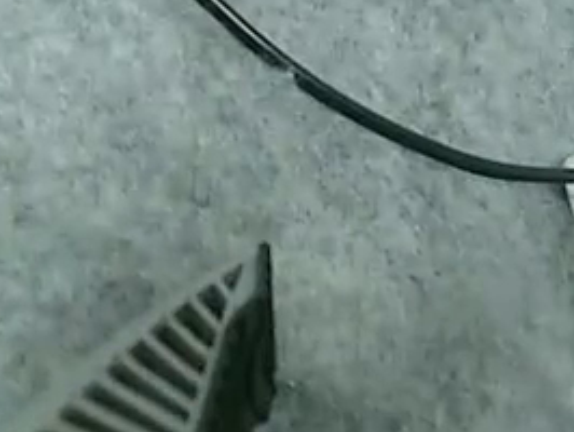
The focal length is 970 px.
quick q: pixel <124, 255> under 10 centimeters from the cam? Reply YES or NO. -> NO
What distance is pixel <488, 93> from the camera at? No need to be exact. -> about 25 centimeters
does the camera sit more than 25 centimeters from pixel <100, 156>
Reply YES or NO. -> NO
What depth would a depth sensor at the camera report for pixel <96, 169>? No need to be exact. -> about 19 centimeters
